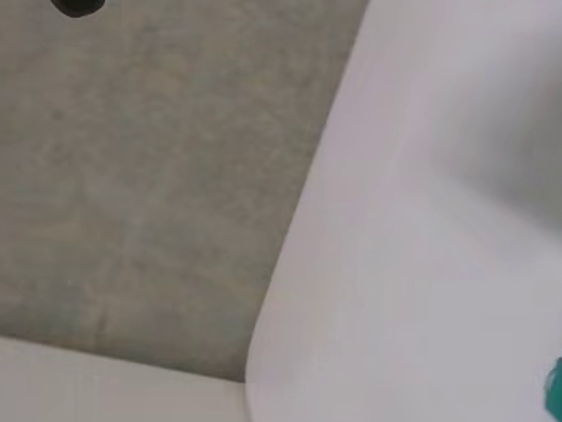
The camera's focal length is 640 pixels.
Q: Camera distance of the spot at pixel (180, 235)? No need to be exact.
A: 58 cm.
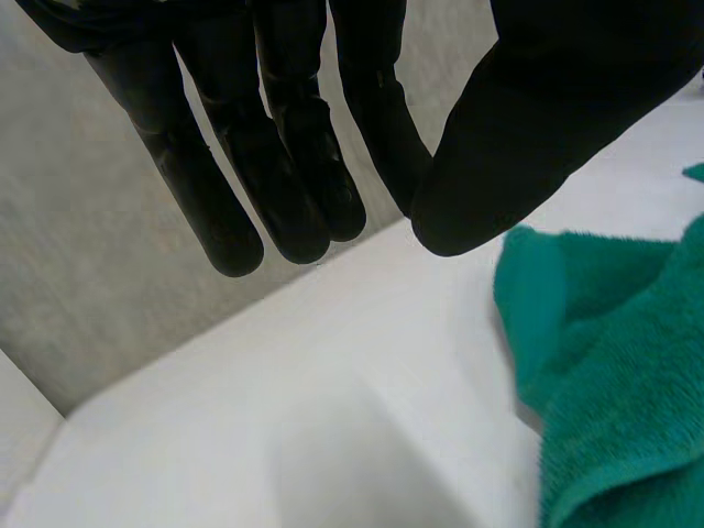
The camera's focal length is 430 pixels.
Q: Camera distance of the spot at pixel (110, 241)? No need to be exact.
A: 61 cm.
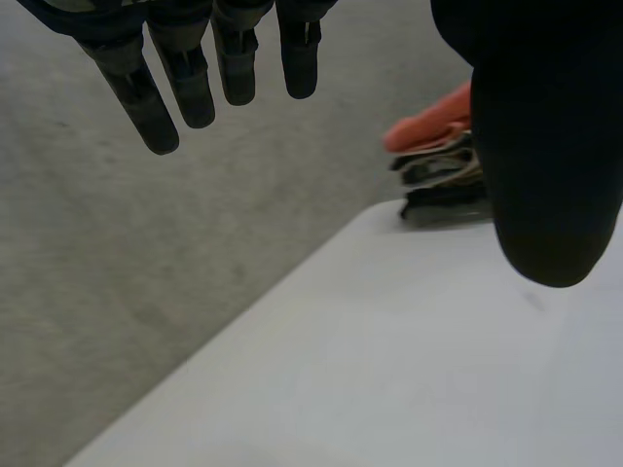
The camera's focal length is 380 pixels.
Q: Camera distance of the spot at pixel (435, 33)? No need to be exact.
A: 137 cm.
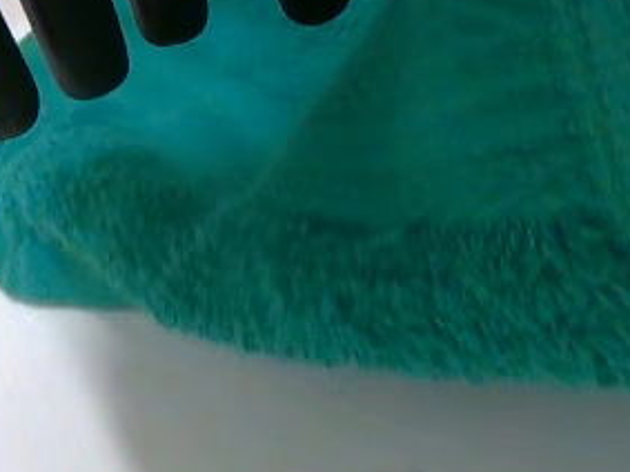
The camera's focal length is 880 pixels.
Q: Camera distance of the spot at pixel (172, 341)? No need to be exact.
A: 19 cm.
